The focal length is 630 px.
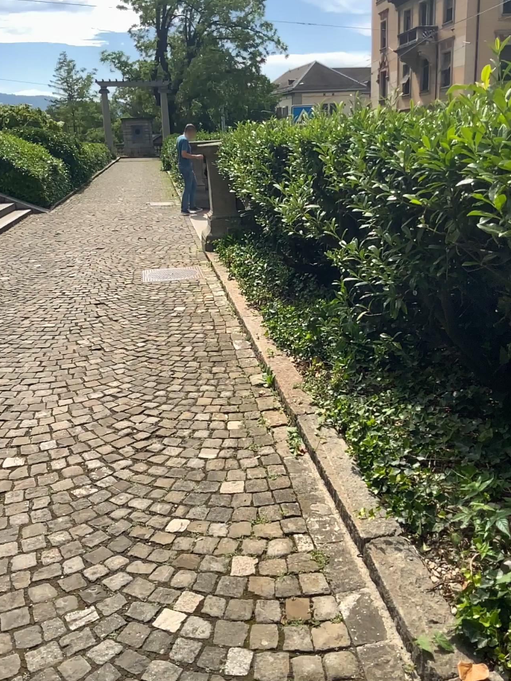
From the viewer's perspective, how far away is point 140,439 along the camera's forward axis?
3.24 metres

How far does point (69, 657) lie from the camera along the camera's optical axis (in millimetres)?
1865

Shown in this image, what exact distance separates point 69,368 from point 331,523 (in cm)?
246

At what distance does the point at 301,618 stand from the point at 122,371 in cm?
253

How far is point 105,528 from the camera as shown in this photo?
2478mm

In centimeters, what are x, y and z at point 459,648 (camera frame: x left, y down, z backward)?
(-55, 83, -172)

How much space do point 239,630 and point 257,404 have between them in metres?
1.74

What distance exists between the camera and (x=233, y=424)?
3.36 metres

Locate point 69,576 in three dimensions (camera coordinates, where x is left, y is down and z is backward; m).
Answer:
(0.64, 0.82, -2.20)

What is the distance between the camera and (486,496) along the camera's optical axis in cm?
223

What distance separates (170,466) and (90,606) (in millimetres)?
948

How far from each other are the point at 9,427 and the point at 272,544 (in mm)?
1763

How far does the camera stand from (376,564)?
2.12 meters

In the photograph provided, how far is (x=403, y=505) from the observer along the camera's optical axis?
7.75ft

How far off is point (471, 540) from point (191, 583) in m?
0.94

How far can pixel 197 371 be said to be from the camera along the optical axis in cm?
416

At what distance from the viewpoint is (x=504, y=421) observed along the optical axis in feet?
8.70

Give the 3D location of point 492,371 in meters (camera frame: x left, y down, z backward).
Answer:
(-1.09, 0.14, -2.93)
